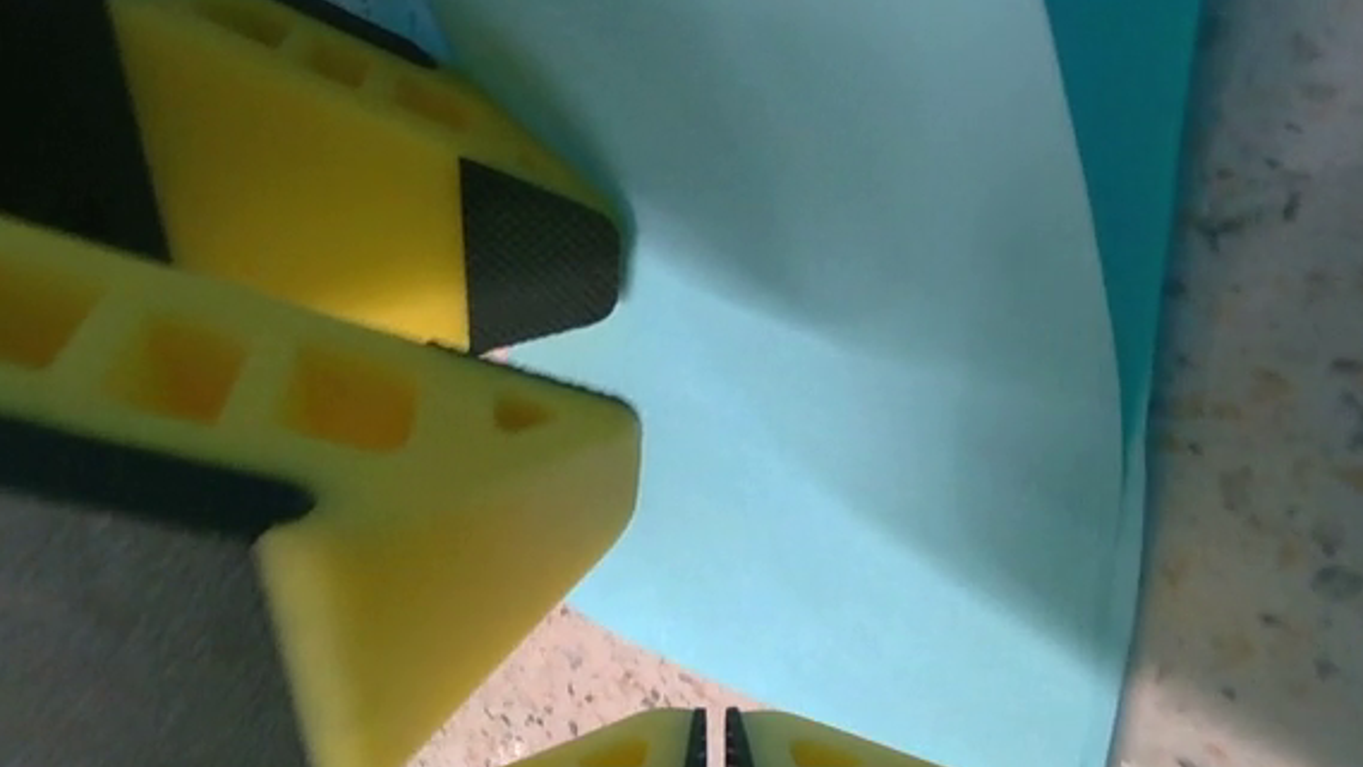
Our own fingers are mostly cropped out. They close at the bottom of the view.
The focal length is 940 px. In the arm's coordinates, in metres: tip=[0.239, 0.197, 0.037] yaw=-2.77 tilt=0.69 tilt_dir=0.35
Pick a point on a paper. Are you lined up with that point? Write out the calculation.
Paper: pixel (844, 300)
Going straight down, the gripper lands at: (883, 598)
Offset right in the image ≈ -0.008 m
Offset up in the image ≈ 0.037 m
Image right, in the arm's axes = (cos(yaw), sin(yaw)) = (cos(-2.77), sin(-2.77)) = (-0.932, -0.363)
Image up, in the arm's axes = (-sin(yaw), cos(yaw)) = (0.363, -0.932)
Move = offset right · image right + offset up · image up = -0.008 · (-0.932, -0.363) + 0.037 · (0.363, -0.932) = (0.021, -0.032) m
New position = tip + move = (0.239, 0.197) + (0.021, -0.032) = (0.260, 0.165) m
Length of the move = √(0.021² + (-0.032)²) = 0.038 m
Lined up (within 0.02 m)? 0.038 ≥ 0.02, so no
